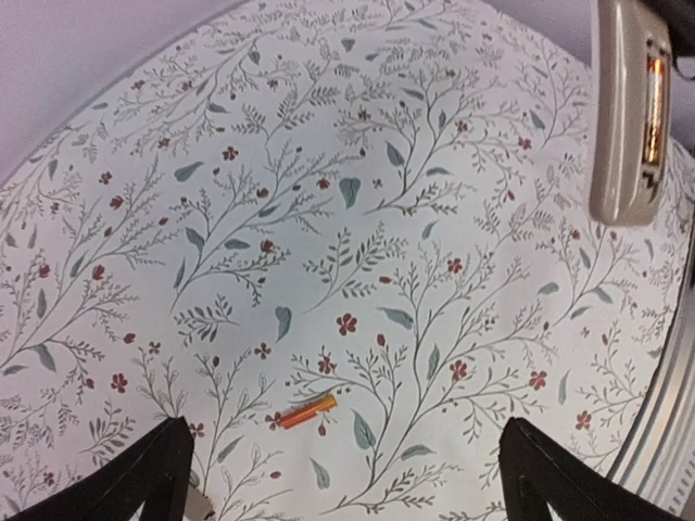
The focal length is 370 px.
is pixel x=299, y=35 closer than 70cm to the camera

yes

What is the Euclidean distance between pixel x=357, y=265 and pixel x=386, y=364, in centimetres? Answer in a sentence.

The segment joining pixel x=357, y=265 and pixel x=386, y=364 has a length of 8.3cm.

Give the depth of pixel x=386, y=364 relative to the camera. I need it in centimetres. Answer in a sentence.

Pixel x=386, y=364 is at a depth of 27.4cm.

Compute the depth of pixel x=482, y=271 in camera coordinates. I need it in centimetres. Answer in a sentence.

The depth of pixel x=482, y=271 is 30.6cm.

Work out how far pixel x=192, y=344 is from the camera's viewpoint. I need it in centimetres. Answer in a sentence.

In camera coordinates, pixel x=192, y=344 has a depth of 27.3cm.

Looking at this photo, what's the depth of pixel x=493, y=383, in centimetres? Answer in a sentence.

The estimated depth of pixel x=493, y=383 from the camera is 26.9cm.

